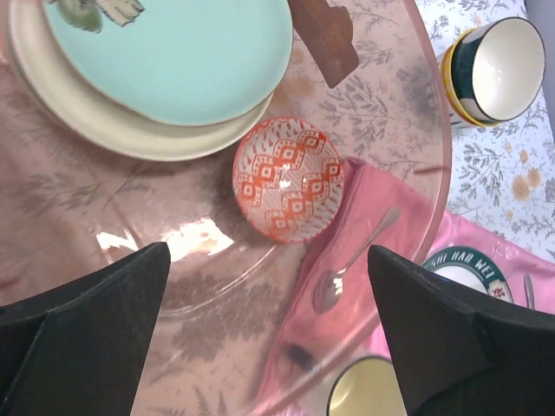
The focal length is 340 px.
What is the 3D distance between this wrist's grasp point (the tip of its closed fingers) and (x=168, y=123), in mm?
157

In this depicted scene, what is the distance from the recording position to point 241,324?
1.144 feet

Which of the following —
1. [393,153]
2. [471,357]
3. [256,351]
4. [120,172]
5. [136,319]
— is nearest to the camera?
[471,357]

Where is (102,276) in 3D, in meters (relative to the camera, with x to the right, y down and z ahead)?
(-0.051, 0.020, 0.103)

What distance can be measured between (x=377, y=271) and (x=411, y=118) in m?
0.383

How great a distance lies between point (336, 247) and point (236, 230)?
110 millimetres

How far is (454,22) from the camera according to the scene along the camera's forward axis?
19.94 inches

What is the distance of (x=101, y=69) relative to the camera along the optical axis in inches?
9.82

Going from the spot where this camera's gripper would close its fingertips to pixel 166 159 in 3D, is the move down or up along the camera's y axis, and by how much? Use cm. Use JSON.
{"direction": "up", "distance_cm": 6.0}

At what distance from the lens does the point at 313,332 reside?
0.368 m

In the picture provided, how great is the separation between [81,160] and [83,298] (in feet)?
0.871

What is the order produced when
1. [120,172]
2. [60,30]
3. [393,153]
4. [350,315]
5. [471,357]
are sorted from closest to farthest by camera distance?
[471,357]
[60,30]
[120,172]
[350,315]
[393,153]

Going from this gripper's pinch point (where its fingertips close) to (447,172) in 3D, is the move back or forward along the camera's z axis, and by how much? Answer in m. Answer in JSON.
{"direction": "forward", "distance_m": 0.104}

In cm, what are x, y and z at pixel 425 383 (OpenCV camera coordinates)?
(4.4, 4.9, 9.5)

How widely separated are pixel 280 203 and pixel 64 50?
0.739 feet

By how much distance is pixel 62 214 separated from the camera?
30.0 cm

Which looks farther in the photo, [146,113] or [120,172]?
[120,172]

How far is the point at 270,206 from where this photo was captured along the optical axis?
0.356 meters

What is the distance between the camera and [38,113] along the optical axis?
300 millimetres

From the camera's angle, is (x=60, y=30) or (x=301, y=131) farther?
(x=301, y=131)

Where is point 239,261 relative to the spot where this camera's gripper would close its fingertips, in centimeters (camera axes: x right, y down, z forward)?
(-3.1, 3.4, 20.4)

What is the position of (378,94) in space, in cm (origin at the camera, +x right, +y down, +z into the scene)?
(14.0, -15.1, 44.1)

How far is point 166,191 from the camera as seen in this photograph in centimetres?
33.4

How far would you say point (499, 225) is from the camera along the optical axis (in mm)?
501

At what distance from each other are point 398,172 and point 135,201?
32.0 centimetres

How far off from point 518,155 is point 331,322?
0.415 m

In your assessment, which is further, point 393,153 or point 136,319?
point 393,153
